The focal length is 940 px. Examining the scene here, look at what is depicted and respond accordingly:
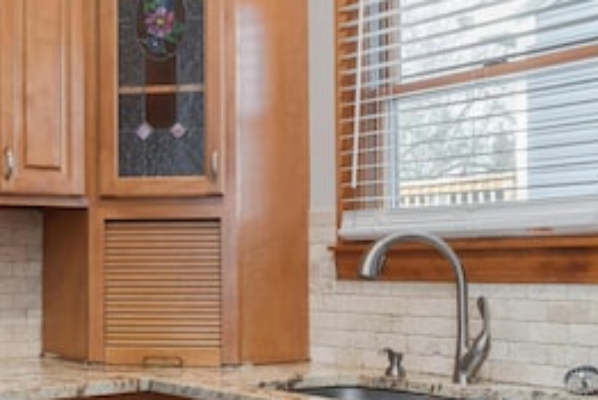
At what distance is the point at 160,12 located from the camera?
2.87 m

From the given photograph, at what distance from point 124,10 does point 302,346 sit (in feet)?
3.80

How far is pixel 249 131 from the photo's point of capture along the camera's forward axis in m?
2.85

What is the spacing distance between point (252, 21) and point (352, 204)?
622 mm

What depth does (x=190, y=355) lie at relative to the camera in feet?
9.05

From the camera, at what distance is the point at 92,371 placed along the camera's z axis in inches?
102

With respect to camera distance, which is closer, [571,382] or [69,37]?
[571,382]

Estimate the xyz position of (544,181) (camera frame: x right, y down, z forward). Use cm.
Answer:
(59, -4, 246)

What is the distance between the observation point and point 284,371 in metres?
2.70

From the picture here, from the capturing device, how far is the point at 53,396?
2.24 m

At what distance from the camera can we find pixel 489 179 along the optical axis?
2582 mm

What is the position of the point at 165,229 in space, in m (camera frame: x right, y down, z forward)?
(-0.40, 0.09, 2.81)

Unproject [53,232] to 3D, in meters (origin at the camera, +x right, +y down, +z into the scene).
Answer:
(-0.78, 0.10, 2.94)

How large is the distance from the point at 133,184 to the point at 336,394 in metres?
0.85

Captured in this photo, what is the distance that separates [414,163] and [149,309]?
2.85 feet

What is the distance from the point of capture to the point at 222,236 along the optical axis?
2.80 meters

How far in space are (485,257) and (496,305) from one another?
126 millimetres

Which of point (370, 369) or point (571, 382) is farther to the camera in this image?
point (370, 369)

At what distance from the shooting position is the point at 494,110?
259 centimetres

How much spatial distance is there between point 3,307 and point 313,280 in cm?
98
